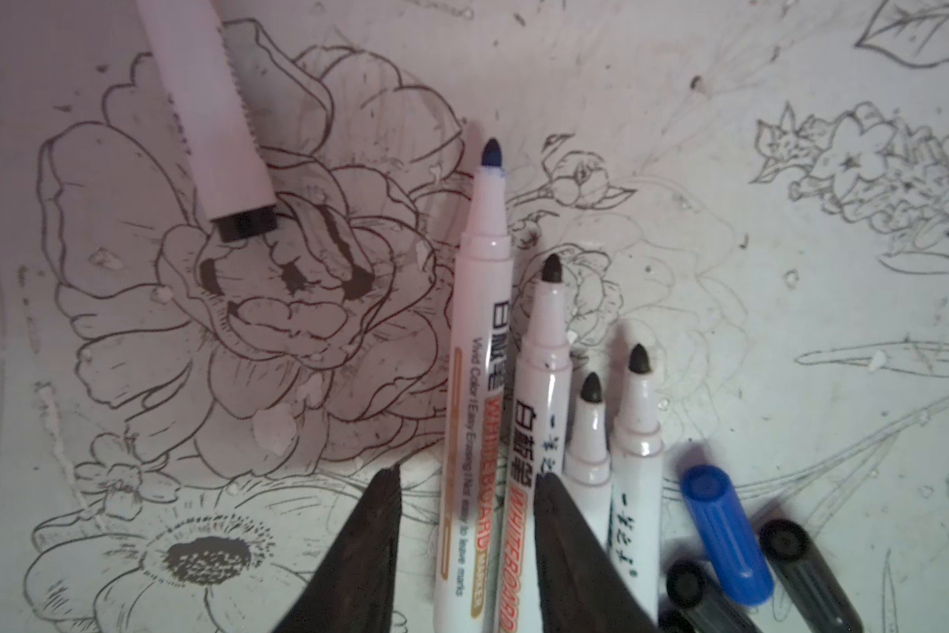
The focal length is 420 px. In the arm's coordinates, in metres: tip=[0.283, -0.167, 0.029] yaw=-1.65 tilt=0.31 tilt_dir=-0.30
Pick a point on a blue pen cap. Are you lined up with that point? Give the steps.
Blue pen cap: at (727, 533)
Going straight down, the gripper lands at: (459, 472)
Gap right in the image ~ 0.071 m
Gap up in the image ~ -0.020 m
Image right, in the arm's axes = (cos(yaw), sin(yaw)) = (cos(-1.65), sin(-1.65)) = (-0.079, -0.997)
Image up, in the arm's axes = (-sin(yaw), cos(yaw)) = (0.997, -0.079)
Move = gap right * image right + gap up * image up = 0.071 * (-0.079, -0.997) + (-0.020) * (0.997, -0.079) = (-0.026, -0.069) m
New position = tip + move = (0.283, -0.167) + (-0.026, -0.069) = (0.257, -0.236) m
Length of the move = sqrt((-0.026)**2 + (-0.069)**2) = 0.074 m
Lined up (within 0.02 m)? 0.074 >= 0.02, so no
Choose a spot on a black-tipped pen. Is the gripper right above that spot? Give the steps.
Black-tipped pen: at (538, 397)
Going straight down, the gripper lands at: (459, 472)
Gap right in the image ~ 0.020 m
Gap up in the image ~ 0.018 m
Image right, in the arm's axes = (cos(yaw), sin(yaw)) = (cos(-1.65), sin(-1.65)) = (-0.079, -0.997)
Image up, in the arm's axes = (-sin(yaw), cos(yaw)) = (0.997, -0.079)
Move = gap right * image right + gap up * image up = 0.020 * (-0.079, -0.997) + 0.018 * (0.997, -0.079) = (0.016, -0.021) m
New position = tip + move = (0.283, -0.167) + (0.016, -0.021) = (0.299, -0.188) m
Length of the move = sqrt(0.016**2 + (-0.021)**2) = 0.026 m
Lined up (within 0.02 m)? 0.026 >= 0.02, so no
